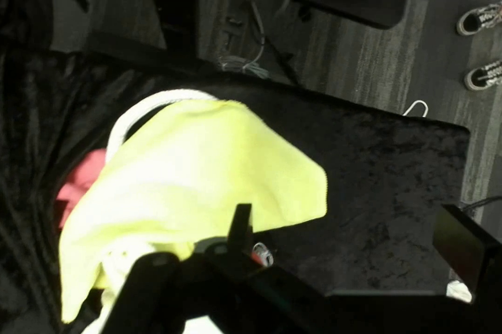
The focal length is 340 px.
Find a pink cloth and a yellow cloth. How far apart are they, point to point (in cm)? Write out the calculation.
Pink cloth: at (82, 177), depth ≈ 36.6 cm
Yellow cloth: at (203, 161), depth ≈ 34.7 cm
Difference across the image ≈ 13.6 cm
Depth difference = 36.6 − 34.7 = 1.9 cm
Total distance = √(difference across the image² + depth difference²) = √(13.6² + 1.9²) = 13.7 cm
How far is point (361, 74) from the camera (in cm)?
143.8
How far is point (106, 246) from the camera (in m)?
0.312
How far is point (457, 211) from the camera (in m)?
0.145
